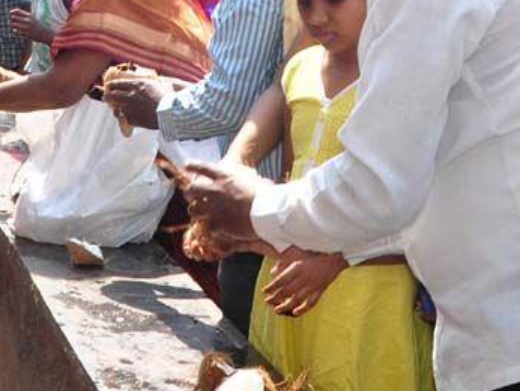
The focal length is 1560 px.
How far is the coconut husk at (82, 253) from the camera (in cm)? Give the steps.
Endpoints: (65, 248), (104, 260)
Actual span ≈ 9.3 cm
Apparent span = √((104 - 65)² + (260 - 248)²) = 41 px
Distance = focal length · actual span / apparent span = 1560 · 9.3 / 41 = 353.9 cm
